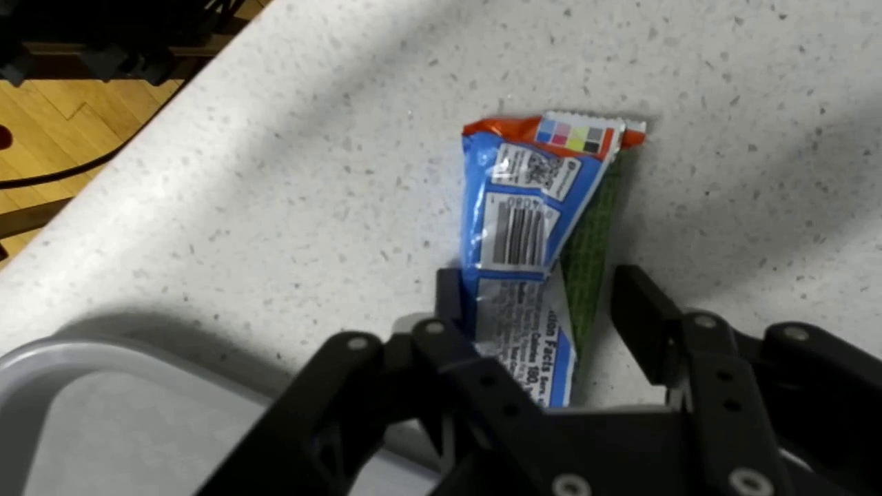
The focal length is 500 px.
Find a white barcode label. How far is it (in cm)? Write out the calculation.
Pixel: (519, 215)
Edges: (516, 270), (523, 195)
Span in pixels = √((523 - 516)² + (270 - 195)²) = 75 px
Physical span ≈ 2.3 cm
Distance from the camera = focal length × physical span / span in pixels = 500 × 2.3 / 75 = 15.3 cm
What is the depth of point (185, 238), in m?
0.170
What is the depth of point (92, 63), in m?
0.265
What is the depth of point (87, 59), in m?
0.263
